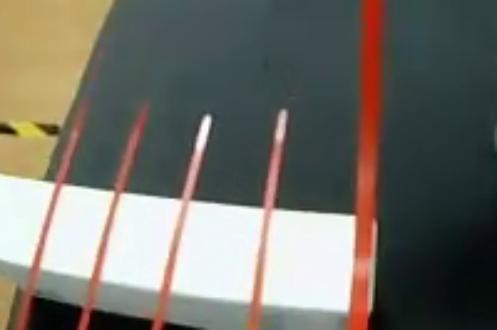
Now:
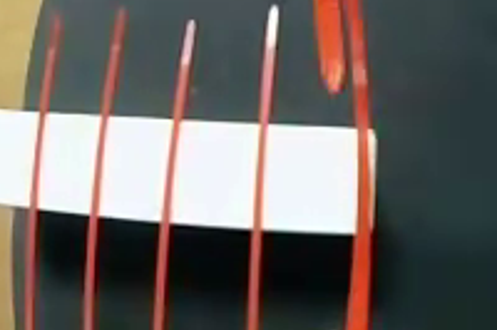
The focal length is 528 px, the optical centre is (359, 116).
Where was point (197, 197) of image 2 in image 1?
[198, 271]
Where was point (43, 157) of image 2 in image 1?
[52, 224]
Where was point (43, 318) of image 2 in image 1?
out of view
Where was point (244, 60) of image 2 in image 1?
[254, 181]
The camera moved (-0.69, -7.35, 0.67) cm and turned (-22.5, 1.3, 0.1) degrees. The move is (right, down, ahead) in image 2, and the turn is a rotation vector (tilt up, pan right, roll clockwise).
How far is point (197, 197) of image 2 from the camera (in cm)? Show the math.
Same point in image 1: (198, 271)
Lens distortion: too large to triangulate
Estimated depth ≈ 29.4 cm
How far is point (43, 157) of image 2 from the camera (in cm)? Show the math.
Same point in image 1: (52, 224)
Lens distortion: too large to triangulate
Estimated depth ≈ 28.9 cm
